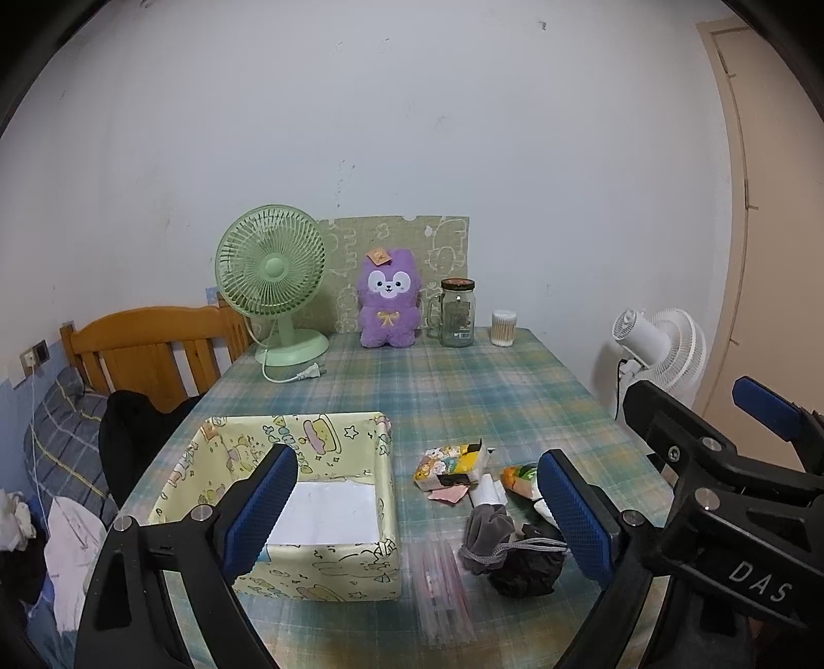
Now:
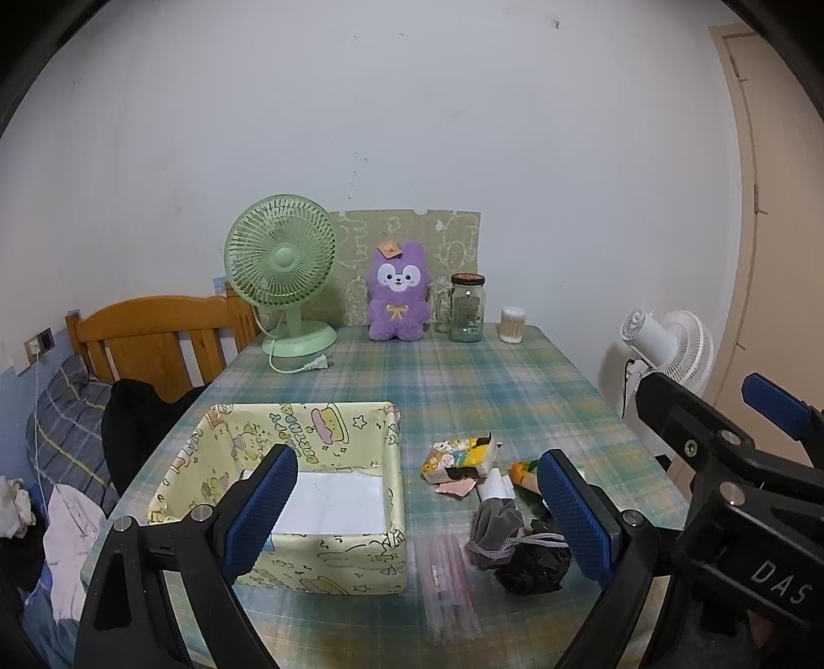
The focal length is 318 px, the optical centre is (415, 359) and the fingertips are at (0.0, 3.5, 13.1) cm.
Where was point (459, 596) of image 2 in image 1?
[452, 601]
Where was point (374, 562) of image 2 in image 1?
[367, 570]
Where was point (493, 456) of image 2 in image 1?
[484, 462]
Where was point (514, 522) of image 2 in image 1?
[505, 528]
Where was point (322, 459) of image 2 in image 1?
[316, 469]
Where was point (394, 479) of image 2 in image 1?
[385, 490]
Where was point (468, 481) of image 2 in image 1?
[460, 488]
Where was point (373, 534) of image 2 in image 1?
[365, 544]
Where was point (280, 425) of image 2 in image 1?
[273, 436]
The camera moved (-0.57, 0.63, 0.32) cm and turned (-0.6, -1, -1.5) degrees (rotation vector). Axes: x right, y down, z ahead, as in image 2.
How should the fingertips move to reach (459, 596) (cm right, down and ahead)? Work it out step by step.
In image 1: (452, 601)
Lens distortion: too large to triangulate
Depth by eye ≈ 20.9 cm
Right of the camera ≈ 3.6 cm
Down from the camera ≈ 19.8 cm
From the fingertips = (right, down, depth) - fingertips = (3.6, 19.8, 20.9) - (0.0, 3.5, 13.1) = (3.6, 16.3, 7.8) cm
Would closing now pinch that exact spot? no
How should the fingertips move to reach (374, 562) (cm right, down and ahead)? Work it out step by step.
In image 1: (367, 570)
Lens distortion: too large to triangulate
Depth by eye ≈ 17.8 cm
Right of the camera ≈ -2.7 cm
Down from the camera ≈ 13.4 cm
From the fingertips = (right, down, depth) - fingertips = (-2.7, 13.4, 17.8) - (0.0, 3.5, 13.1) = (-2.7, 9.9, 4.7) cm
Would closing now pinch that exact spot? no
